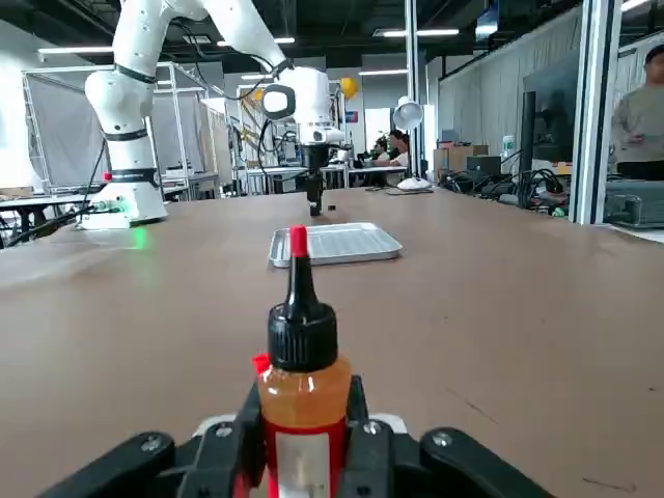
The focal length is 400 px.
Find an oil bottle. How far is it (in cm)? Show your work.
Position in the image: (305, 383)
Endpoints: (269, 360), (350, 367)
Size in the image = √((350 - 269)² + (367 - 360)²) = 81 px
Physical size ≈ 2.5 cm
Depth = focal length · physical size / size in the image = 400 · 2.5 / 81 = 12.3 cm
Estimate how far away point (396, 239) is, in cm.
71.2
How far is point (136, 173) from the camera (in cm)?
108.8
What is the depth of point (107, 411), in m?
0.26
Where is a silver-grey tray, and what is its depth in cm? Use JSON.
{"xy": [349, 243], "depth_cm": 68.7}
